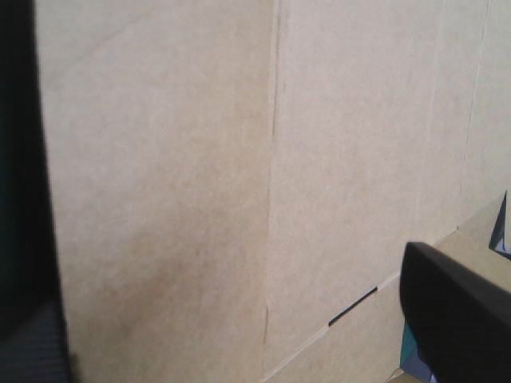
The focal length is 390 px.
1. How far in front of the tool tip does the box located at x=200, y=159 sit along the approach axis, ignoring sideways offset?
Something like 3.3 cm.
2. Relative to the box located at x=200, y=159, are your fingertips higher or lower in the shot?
In the shot, the fingertips appear lower than the box located at x=200, y=159.
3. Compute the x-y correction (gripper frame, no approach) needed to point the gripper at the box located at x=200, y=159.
Move 2.0 cm to the left and 2.6 cm up.
